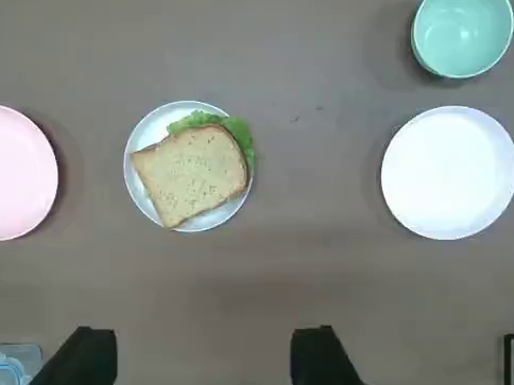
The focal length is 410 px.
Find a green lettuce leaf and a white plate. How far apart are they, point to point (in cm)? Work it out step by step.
Green lettuce leaf: pixel (235, 124), depth ≈ 55.0 cm
White plate: pixel (449, 163), depth ≈ 57.1 cm
Difference across the image ≈ 30.4 cm
Depth difference = 57.1 - 55.0 = 2.1 cm
Total distance = √(difference across the image² + depth difference²) = √(30.4² + 2.1²) = 30.5 cm
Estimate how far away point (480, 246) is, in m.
0.589
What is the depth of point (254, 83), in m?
0.580
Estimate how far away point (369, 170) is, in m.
0.585
